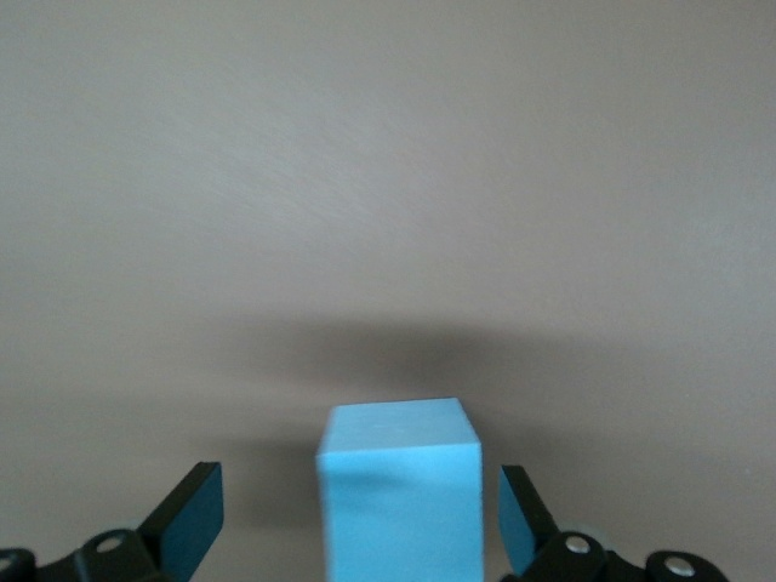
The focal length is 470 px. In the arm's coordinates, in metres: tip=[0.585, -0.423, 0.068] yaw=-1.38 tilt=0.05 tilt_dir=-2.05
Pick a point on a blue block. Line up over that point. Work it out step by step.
Blue block: at (400, 486)
Where the gripper would land: (362, 473)
Offset right in the image ≈ 0.013 m
Offset up in the image ≈ -0.005 m
Image right, in the arm's axes = (cos(yaw), sin(yaw)) = (cos(-1.38), sin(-1.38)) = (0.190, -0.982)
Image up, in the arm's axes = (-sin(yaw), cos(yaw)) = (0.982, 0.190)
Move = offset right * image right + offset up * image up = 0.013 * (0.190, -0.982) + (-0.005) * (0.982, 0.190) = (-0.002, -0.014) m
New position = tip + move = (0.585, -0.423) + (-0.002, -0.014) = (0.583, -0.437) m
Length of the move = sqrt((-0.002)^2 + (-0.014)^2) = 0.014 m
Lined up before the move (within 0.02 m)? 0.014 < 0.02, so yes
